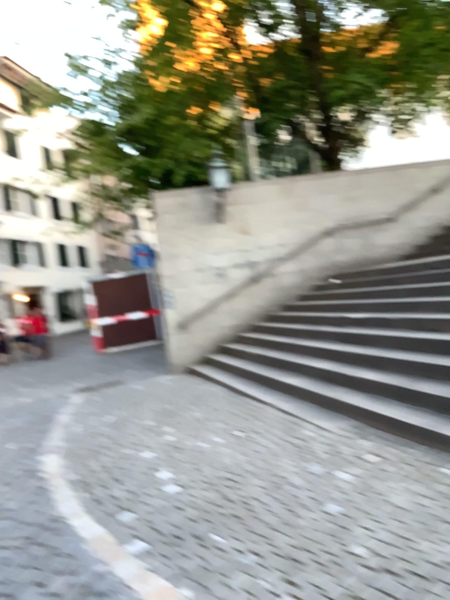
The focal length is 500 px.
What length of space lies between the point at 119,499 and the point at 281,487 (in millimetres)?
1196

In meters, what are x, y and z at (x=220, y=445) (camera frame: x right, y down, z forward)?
(-0.03, 1.30, 4.32)

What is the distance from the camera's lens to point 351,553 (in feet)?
8.03

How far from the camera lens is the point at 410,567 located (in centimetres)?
226

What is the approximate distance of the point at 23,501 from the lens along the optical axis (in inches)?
151

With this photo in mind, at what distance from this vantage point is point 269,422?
15.4 ft

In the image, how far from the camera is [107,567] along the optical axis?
9.08ft

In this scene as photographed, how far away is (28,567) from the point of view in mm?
2898

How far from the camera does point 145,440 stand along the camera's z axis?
478 centimetres

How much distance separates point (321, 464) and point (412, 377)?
148 centimetres

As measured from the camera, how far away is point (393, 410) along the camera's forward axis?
4184 mm

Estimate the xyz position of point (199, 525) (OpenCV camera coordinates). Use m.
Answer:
(-0.15, 1.40, 3.05)

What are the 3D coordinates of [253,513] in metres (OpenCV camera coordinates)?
(0.18, 1.34, 3.07)

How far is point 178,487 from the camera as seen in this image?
3664mm

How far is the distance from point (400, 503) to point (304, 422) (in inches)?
67.2
